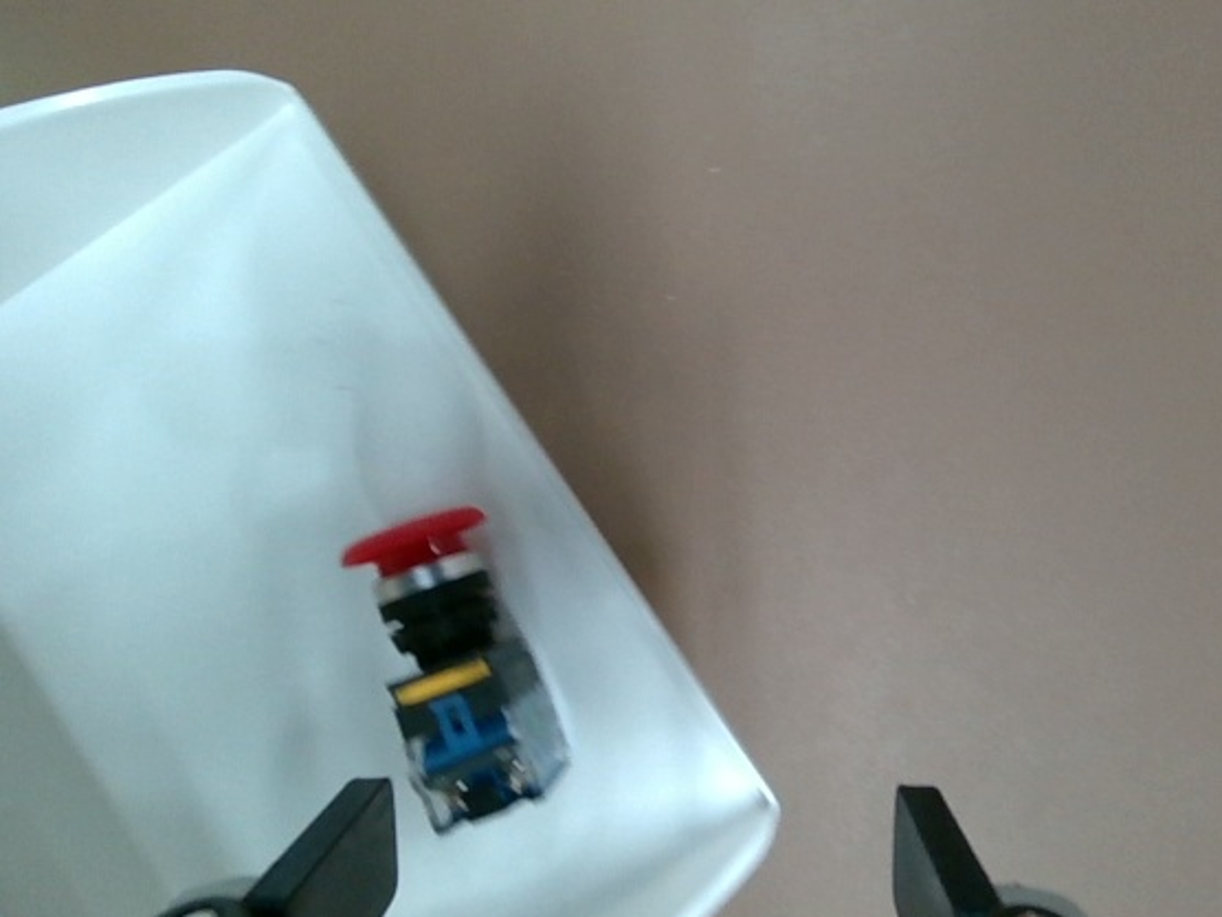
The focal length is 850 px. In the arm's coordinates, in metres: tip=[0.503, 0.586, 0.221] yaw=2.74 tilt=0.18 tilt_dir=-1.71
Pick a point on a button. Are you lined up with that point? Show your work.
Button: at (453, 660)
Where the gripper would land: (681, 721)
Offset right in the picture: about -0.056 m
Offset up in the picture: about 0.021 m
Picture right, in the arm's axes = (cos(yaw), sin(yaw)) = (cos(2.74), sin(2.74)) = (-0.920, 0.391)
Picture up, in the arm's axes = (-sin(yaw), cos(yaw)) = (-0.391, -0.920)
Move = offset right * picture right + offset up * picture up = -0.056 * (-0.920, 0.391) + 0.021 * (-0.391, -0.920) = (0.043, -0.041) m
Goal = tip + move = (0.503, 0.586) + (0.043, -0.041) = (0.546, 0.545) m
Distance to move = sqrt(0.043^2 + (-0.041)^2) = 0.059 m
Lined up (within 0.02 m)? 0.059 >= 0.02, so no
